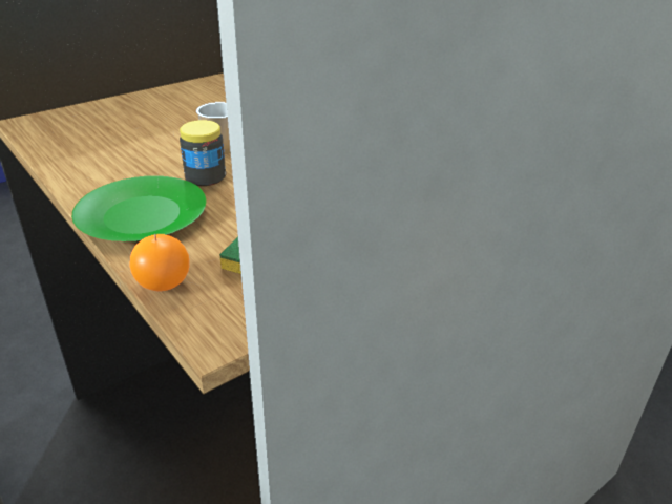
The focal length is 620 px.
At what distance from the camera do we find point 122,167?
48.32 inches

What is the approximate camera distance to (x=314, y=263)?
0.541 meters

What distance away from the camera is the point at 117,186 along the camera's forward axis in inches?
44.40

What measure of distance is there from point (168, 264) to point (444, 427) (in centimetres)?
44.9

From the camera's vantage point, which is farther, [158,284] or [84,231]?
[84,231]

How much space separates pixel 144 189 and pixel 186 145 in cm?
11.3

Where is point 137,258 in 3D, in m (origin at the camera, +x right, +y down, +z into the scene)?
(-0.276, 0.009, 0.860)

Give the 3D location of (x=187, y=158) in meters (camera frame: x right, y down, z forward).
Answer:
(-0.273, -0.172, 1.136)

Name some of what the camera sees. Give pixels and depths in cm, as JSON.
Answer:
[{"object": "jar", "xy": [203, 152], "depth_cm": 112.4}, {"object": "plate", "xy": [139, 208], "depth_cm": 108.9}]

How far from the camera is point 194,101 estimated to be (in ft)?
5.017

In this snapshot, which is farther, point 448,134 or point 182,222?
point 182,222

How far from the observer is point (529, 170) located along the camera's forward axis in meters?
0.695

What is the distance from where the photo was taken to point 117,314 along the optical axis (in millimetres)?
1855

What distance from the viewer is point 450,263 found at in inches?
26.79

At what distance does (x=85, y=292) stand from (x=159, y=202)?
0.783 m

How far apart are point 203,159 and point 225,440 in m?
0.981

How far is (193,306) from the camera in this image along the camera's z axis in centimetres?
87.5

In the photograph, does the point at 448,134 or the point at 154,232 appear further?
the point at 154,232
